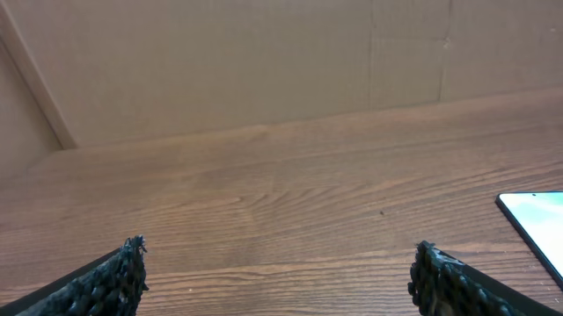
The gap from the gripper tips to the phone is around 33.9 centimeters.
